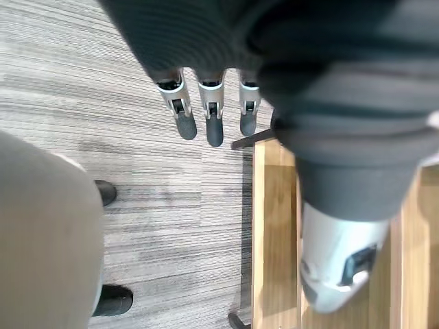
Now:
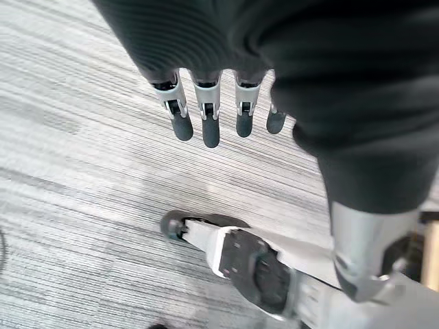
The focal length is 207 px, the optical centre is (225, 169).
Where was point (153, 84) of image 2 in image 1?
on the gripper
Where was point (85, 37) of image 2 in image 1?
out of view
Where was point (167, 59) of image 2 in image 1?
on the gripper
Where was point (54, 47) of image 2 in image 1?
out of view
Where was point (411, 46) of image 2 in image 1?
on the gripper
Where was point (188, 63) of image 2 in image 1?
on the gripper
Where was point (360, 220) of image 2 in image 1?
on the gripper
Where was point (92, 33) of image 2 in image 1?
out of view
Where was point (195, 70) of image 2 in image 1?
on the gripper
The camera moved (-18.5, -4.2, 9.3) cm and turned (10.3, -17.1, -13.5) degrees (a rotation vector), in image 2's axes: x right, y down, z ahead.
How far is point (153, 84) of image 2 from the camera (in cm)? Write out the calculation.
Match in image 1: it moves with the camera, so can't triangulate
Depth ≈ 11.1 cm
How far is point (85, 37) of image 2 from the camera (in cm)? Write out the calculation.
Match in image 1: out of view, so can't triangulate
Depth ≈ 46.2 cm
